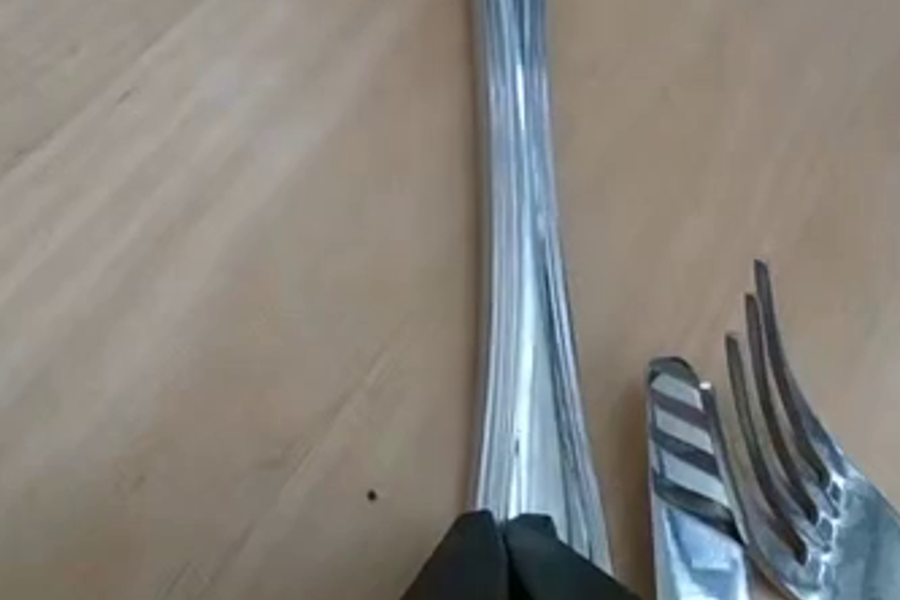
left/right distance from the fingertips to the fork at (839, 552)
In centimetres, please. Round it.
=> Roughly 5 centimetres right for the fork at (839, 552).
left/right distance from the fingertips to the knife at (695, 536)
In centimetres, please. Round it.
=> Roughly 3 centimetres right for the knife at (695, 536).
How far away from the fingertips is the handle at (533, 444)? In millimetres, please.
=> 15 millimetres away.
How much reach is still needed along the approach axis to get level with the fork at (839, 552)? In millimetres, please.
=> 14 millimetres along the approach axis.
